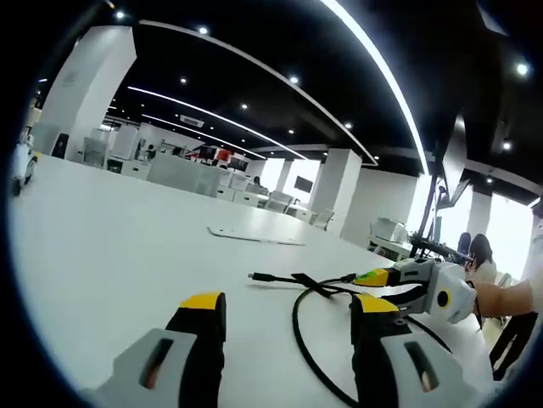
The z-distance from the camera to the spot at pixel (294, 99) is 125.4 in.
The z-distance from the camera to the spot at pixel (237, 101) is 148.6 in.
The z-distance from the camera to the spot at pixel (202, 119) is 191.9 in.
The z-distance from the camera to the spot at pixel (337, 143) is 183.3 in.
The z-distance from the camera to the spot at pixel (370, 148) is 164.5 in.
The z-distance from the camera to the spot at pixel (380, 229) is 84.9 in.
